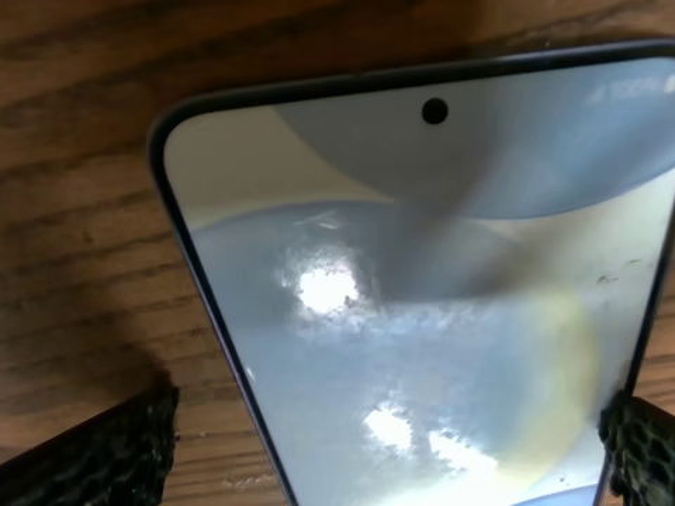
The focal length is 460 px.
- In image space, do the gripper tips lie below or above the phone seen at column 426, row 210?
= Below
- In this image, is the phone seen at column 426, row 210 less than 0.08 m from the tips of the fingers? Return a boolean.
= True
